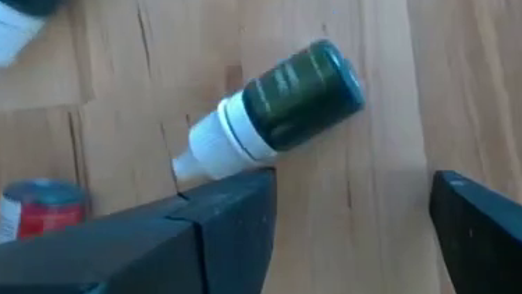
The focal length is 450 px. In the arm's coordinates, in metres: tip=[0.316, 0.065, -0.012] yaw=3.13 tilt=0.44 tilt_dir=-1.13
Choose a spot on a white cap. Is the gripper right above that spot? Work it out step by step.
White cap: at (228, 149)
Spot straight below the gripper: (366, 183)
Error right in the image: about -0.032 m
Error up in the image: about 0.009 m
Image right, in the arm's axes = (cos(yaw), sin(yaw)) = (cos(3.13), sin(3.13)) = (-1.000, 0.012)
Image up, in the arm's axes = (-sin(yaw), cos(yaw)) = (-0.012, -1.000)
Move = error right * image right + error up * image up = -0.032 * (-1.000, 0.012) + 0.009 * (-0.012, -1.000) = (0.032, -0.009) m
New position = tip + move = (0.316, 0.065) + (0.032, -0.009) = (0.348, 0.056) m
Distance to move = sqrt(0.032^2 + (-0.009)^2) = 0.033 m
Lined up (within 0.02 m)? 0.033 >= 0.02, so no
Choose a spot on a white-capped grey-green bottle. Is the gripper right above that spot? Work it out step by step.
White-capped grey-green bottle: at (302, 96)
Spot straight below the gripper: (366, 183)
Error right in the image: about -0.013 m
Error up in the image: about 0.021 m
Image right, in the arm's axes = (cos(yaw), sin(yaw)) = (cos(3.13), sin(3.13)) = (-1.000, 0.012)
Image up, in the arm's axes = (-sin(yaw), cos(yaw)) = (-0.012, -1.000)
Move = error right * image right + error up * image up = -0.013 * (-1.000, 0.012) + 0.021 * (-0.012, -1.000) = (0.013, -0.021) m
New position = tip + move = (0.316, 0.065) + (0.013, -0.021) = (0.329, 0.044) m
Distance to move = sqrt(0.013^2 + (-0.021)^2) = 0.025 m
Lined up (within 0.02 m)? 0.025 >= 0.02, so no
